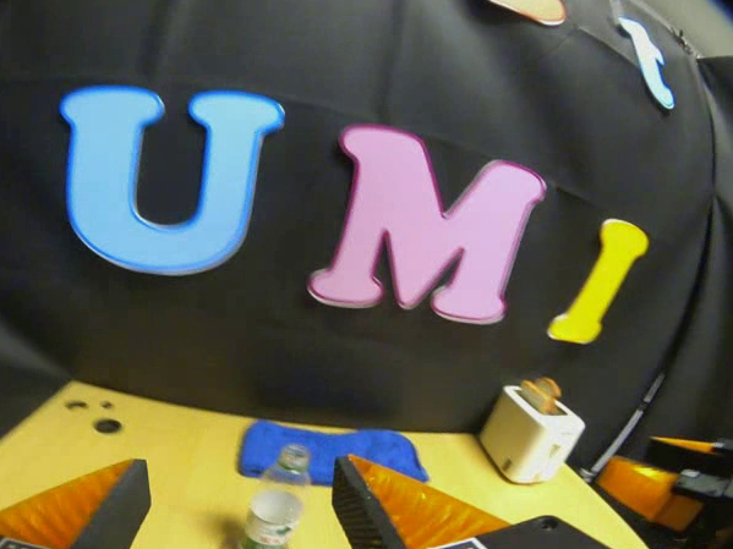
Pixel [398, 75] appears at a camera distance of 57.2 cm.
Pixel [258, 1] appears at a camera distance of 48.5 cm.
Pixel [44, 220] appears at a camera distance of 48.0 cm.
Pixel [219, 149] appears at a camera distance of 53.2 cm.
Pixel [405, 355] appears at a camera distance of 71.3 cm.
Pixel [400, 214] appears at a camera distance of 62.6 cm.
